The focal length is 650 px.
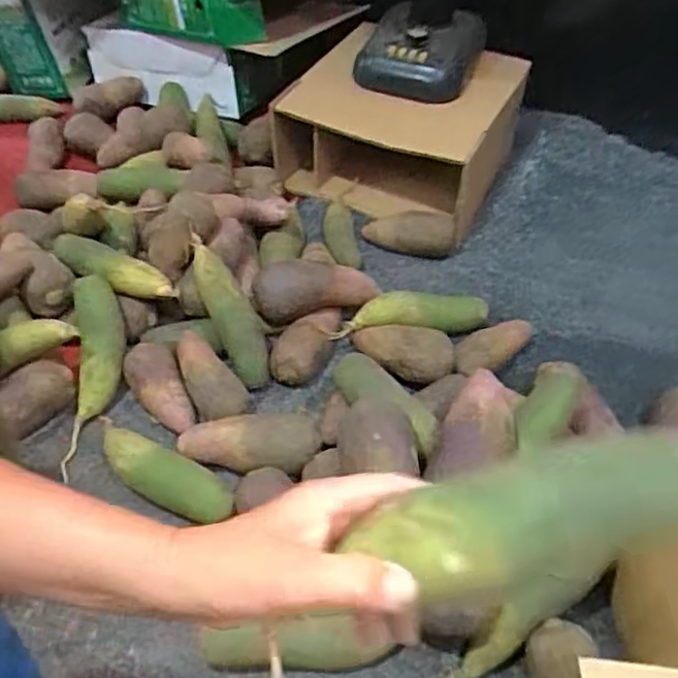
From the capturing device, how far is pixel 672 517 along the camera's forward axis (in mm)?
278

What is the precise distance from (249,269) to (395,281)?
0.243 meters

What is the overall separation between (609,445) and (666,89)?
107.4cm

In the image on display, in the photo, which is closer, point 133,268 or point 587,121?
point 133,268

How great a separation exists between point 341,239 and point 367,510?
842 millimetres

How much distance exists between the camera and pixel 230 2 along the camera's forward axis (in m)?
1.132

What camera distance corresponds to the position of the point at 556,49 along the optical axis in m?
1.120

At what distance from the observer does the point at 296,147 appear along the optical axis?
3.579 feet

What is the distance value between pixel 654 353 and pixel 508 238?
30.3cm

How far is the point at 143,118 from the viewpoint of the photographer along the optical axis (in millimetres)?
1206

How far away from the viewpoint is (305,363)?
2.840 ft

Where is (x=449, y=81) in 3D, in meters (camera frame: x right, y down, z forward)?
(0.185, -0.433, 1.090)

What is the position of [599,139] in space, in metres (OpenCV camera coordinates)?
(0.476, -0.364, 1.189)

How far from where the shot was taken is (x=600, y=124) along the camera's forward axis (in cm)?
119.4

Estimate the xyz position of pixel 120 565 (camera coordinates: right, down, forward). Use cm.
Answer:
(-10.0, 10.4, 29.8)

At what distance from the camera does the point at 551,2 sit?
1.059 metres

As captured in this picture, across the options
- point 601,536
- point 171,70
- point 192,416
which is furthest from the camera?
point 171,70

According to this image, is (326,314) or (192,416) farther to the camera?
(326,314)

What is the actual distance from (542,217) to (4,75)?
3.525ft

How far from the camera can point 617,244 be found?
1.091m

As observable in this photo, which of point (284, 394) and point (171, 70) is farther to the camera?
point (171, 70)

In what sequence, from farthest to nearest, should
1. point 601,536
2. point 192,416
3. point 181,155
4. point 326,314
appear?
1. point 181,155
2. point 326,314
3. point 192,416
4. point 601,536

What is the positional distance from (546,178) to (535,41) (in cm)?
23.2
